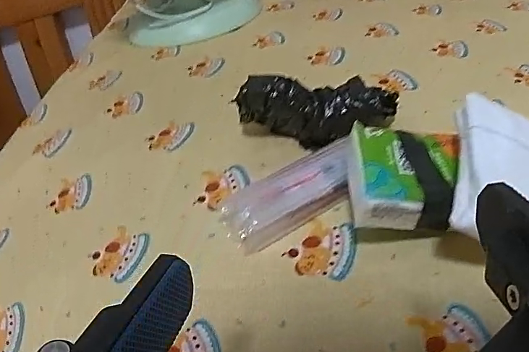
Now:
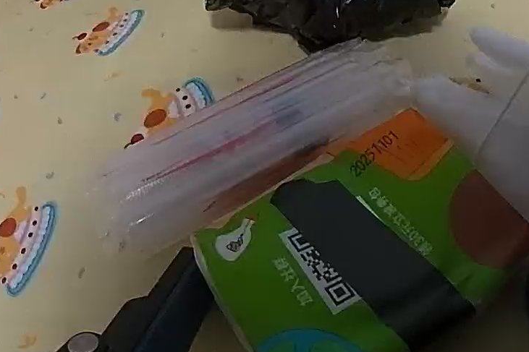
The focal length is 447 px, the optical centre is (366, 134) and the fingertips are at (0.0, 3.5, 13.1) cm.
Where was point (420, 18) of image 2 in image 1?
[373, 123]
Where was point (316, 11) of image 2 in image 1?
[308, 123]
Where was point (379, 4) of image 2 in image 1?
[346, 117]
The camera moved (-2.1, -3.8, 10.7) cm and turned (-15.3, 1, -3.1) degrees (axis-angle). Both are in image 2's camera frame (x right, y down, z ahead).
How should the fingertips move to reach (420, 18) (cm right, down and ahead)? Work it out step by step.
Same point in image 1: (373, 123)
Lens distortion: small
Without the rotation = (373, 123) rotated by (15.3, -1, 3.1) degrees = (369, 0)
Parallax in x = 369 - 420 = -51 px
Pixels from centre = 369 - 366 = 3 px
Depth = (focal length * move right - pixels from centre * move ahead) / parallax = (447 * (-2.1) - 3 * 10.7) / (-51) = (-938.7 - 32.1) / (-51) = -970.8 / (-51) = 19.0 cm
Right of the camera ~ 2.4 cm
Down from the camera ~ -5.1 cm
From the fingertips = (right, down, depth) - fingertips = (2.4, -5.1, 19.0) - (0.0, 3.5, 13.1) = (2.4, -8.6, 5.9) cm
Would the fingertips close on that exact spot? no
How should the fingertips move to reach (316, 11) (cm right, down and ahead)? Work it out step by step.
Same point in image 1: (308, 123)
Lens distortion: small
Without the rotation = (308, 123) rotated by (15.3, -1, 3.1) degrees = (301, -4)
Parallax in x = 301 - 316 = -15 px
Pixels from centre = 301 - 366 = -65 px
Depth = (focal length * move right - pixels from centre * move ahead) / parallax = (447 * (-2.1) - (-65) * 10.7) / (-15) = (-938.7 - (-695.5)) / (-15) = -243.2 / (-15) = 16.2 cm
Right of the camera ~ -1.9 cm
Down from the camera ~ -4.6 cm
From the fingertips = (right, down, depth) - fingertips = (-1.9, -4.6, 16.2) - (0.0, 3.5, 13.1) = (-1.9, -8.1, 3.1) cm
Would the fingertips close on that exact spot? no
